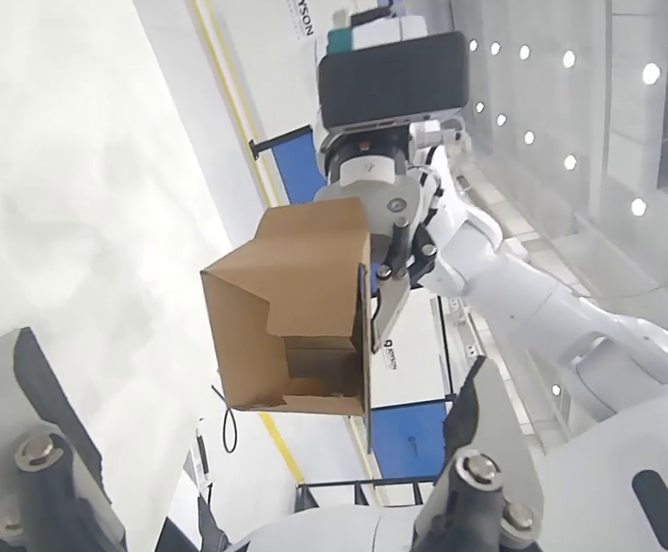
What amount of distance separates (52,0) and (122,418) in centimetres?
42.7

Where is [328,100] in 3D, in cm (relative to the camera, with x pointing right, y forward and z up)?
(-0.3, 20.1, 8.2)

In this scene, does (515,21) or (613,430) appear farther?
(515,21)

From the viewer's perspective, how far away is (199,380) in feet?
1.664

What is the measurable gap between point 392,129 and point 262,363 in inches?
7.53

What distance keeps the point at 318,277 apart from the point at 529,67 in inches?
268.82

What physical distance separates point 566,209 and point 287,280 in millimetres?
6553

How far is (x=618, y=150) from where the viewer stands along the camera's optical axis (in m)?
4.944

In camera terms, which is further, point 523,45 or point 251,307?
point 523,45

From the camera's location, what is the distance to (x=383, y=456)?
3.667 metres

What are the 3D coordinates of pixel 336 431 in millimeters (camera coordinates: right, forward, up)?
(35, 3509, -1417)

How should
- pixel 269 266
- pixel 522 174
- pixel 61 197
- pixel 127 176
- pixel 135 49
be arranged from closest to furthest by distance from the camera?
pixel 269 266, pixel 61 197, pixel 127 176, pixel 135 49, pixel 522 174

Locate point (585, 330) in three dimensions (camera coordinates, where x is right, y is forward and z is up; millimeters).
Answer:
(317, 542, -70)

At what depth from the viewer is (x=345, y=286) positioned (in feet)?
0.560

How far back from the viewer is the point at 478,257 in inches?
20.91

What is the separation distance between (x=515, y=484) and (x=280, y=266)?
0.128 metres

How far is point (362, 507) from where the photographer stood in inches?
19.49

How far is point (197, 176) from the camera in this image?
2.129ft

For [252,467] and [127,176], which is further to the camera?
[252,467]

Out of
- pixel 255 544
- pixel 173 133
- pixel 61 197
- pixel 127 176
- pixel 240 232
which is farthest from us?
pixel 240 232

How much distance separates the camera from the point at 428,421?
3.567 m

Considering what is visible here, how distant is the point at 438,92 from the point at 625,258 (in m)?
5.914

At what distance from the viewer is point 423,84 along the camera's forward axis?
0.196 meters
